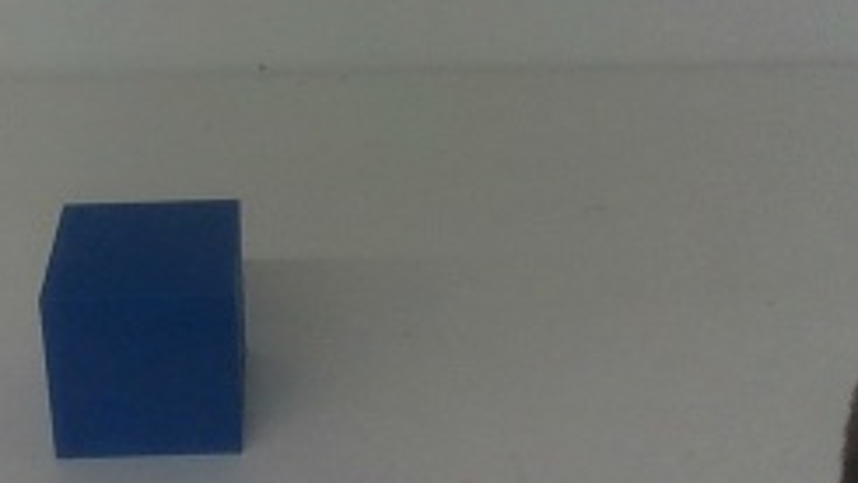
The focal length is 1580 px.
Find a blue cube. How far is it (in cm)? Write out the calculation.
Location: (148, 260)
Edge pixels: (138, 206), (146, 454)
Size in pixels = sqrt((146 - 138)^2 + (454 - 206)^2) = 248 px
Physical size ≈ 6.8 cm
Depth = focal length * physical size / size in pixels = 1580 * 6.8 / 248 = 43.3 cm
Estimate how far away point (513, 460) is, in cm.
42.3
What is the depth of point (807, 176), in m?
0.557
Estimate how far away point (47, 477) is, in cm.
42.2
